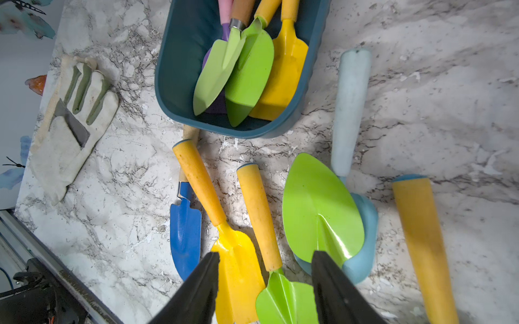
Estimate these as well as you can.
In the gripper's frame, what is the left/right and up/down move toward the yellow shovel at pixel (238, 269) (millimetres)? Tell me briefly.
It's 26 millimetres to the left and 111 millimetres down.
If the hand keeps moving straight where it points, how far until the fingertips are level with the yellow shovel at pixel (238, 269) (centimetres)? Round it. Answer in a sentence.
The forward offset of the yellow shovel at pixel (238, 269) from the gripper's fingertips along the approach axis is 7 centimetres.
